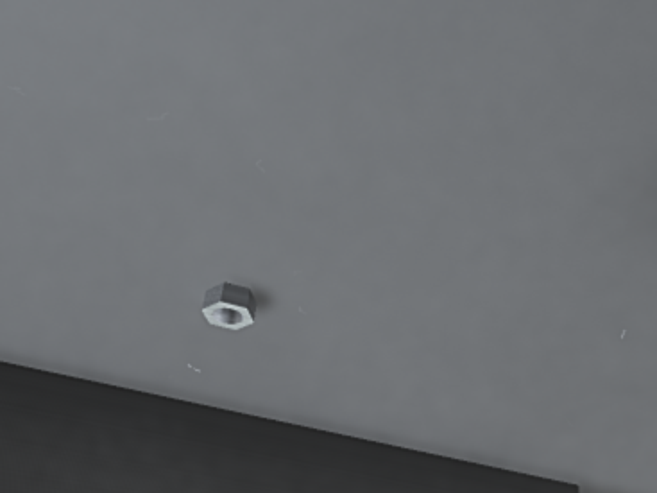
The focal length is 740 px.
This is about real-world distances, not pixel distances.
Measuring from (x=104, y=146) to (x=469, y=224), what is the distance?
86 millimetres

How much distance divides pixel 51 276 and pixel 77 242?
0.81 inches

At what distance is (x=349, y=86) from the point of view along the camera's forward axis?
0.499 feet

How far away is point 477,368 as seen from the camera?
0.788 ft

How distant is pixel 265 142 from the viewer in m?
0.167

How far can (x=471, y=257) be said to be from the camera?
0.633ft

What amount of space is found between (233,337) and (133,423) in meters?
0.057

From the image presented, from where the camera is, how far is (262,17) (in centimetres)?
14.2

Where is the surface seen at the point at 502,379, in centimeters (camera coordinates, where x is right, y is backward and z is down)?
(5.9, -24.5, 4.5)

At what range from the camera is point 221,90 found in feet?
0.514

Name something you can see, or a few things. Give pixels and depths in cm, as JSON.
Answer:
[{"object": "nut", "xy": [230, 298], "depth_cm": 20.9}, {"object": "tray", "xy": [183, 484], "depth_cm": 25.8}]

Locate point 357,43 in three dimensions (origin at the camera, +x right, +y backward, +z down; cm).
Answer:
(0.6, -14.4, -3.8)

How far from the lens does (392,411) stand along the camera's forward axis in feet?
0.888

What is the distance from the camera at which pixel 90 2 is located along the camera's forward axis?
0.144 metres
